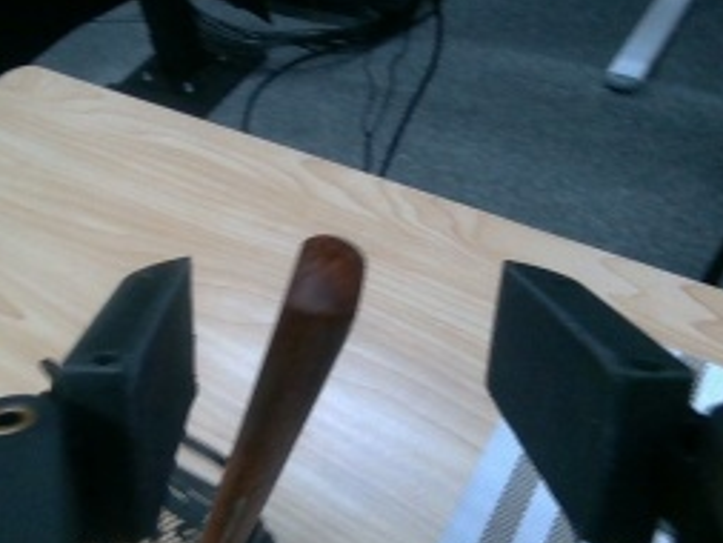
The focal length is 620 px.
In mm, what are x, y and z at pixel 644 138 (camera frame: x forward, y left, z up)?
(1278, -540, 256)

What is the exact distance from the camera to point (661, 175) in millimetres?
1213

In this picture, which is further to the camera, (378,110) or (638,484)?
(378,110)

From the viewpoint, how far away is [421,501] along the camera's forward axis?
27.7 centimetres

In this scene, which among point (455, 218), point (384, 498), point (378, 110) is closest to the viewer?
point (384, 498)

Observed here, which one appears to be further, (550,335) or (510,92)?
(510,92)

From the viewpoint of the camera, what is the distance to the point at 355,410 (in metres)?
0.306

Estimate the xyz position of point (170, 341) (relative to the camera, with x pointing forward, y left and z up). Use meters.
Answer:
(0.083, 0.026, -0.010)

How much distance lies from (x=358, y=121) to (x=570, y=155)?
43.6cm

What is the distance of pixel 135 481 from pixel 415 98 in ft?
4.627

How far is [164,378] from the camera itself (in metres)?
0.079

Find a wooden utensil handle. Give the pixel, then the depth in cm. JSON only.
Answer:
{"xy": [284, 378], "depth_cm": 9.0}

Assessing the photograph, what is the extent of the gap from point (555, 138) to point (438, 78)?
0.311 meters

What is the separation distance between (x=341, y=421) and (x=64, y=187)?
271 millimetres

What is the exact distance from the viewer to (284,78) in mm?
1495

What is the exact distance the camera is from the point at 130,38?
1625 mm

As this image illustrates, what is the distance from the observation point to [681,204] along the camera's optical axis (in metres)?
1.169

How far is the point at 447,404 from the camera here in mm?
305
